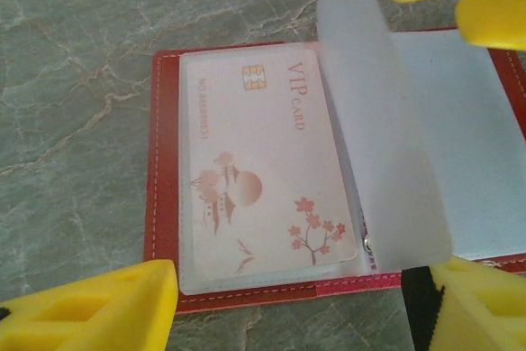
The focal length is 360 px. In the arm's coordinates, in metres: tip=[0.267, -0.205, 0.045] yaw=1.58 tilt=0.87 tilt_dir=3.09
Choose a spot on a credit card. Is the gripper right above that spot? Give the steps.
Credit card: at (261, 190)
Going straight down, the gripper lands at: (285, 272)
Error right in the picture ≈ -0.009 m
Error up in the picture ≈ 0.027 m
Picture right, in the arm's axes = (cos(yaw), sin(yaw)) = (cos(1.58), sin(1.58)) = (-0.009, 1.000)
Picture up, in the arm's axes = (-sin(yaw), cos(yaw)) = (-1.000, -0.009)
Move = error right × picture right + error up × picture up = -0.009 × (-0.009, 1.000) + 0.027 × (-1.000, -0.009) = (-0.027, -0.009) m
Goal = tip + move = (0.267, -0.205) + (-0.027, -0.009) = (0.240, -0.214) m
Distance to move = √((-0.027)² + (-0.009)²) = 0.028 m
Lined up (within 0.02 m)? 0.028 ≥ 0.02, so no
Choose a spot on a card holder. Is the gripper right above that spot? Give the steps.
Card holder: at (162, 190)
Going straight down, the gripper lands at: (285, 272)
Error right in the picture ≈ -0.045 m
Error up in the picture ≈ 0.029 m
Picture right, in the arm's axes = (cos(yaw), sin(yaw)) = (cos(1.58), sin(1.58)) = (-0.009, 1.000)
Picture up, in the arm's axes = (-sin(yaw), cos(yaw)) = (-1.000, -0.009)
Move = error right × picture right + error up × picture up = -0.045 × (-0.009, 1.000) + 0.029 × (-1.000, -0.009) = (-0.029, -0.045) m
Goal = tip + move = (0.267, -0.205) + (-0.029, -0.045) = (0.238, -0.250) m
Distance to move = √((-0.029)² + (-0.045)²) = 0.054 m
Lined up (within 0.02 m)? 0.054 ≥ 0.02, so no
